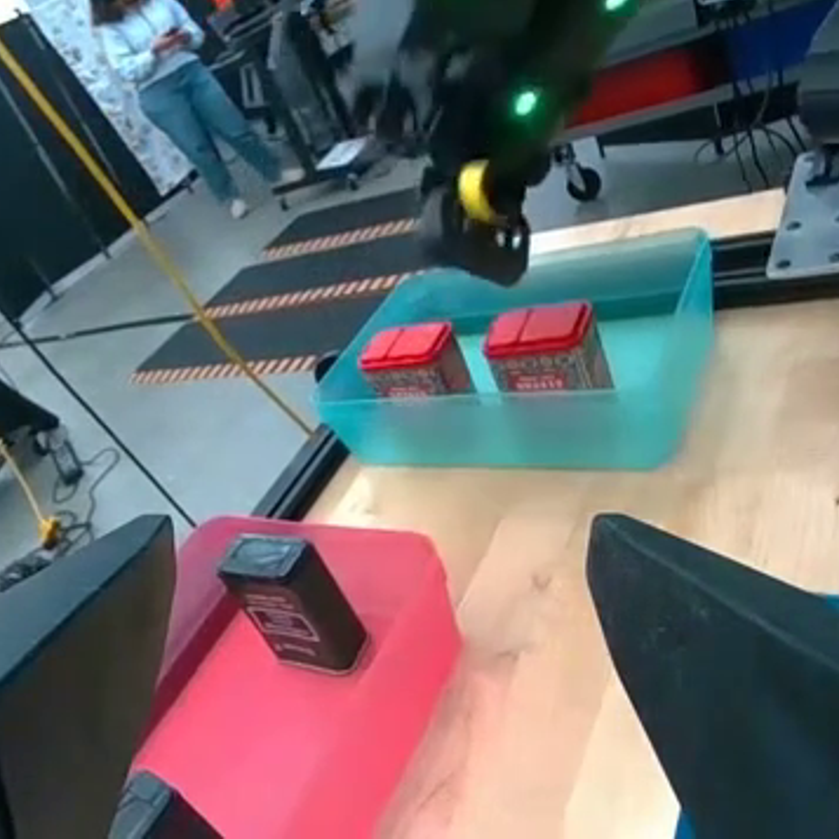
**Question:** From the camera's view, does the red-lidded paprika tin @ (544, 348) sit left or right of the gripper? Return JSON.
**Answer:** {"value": "right"}

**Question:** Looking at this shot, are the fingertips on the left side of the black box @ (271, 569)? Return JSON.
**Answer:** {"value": false}

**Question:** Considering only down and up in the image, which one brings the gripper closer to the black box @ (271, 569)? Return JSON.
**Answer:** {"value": "down"}

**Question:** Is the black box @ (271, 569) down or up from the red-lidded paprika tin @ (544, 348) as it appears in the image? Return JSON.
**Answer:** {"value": "down"}

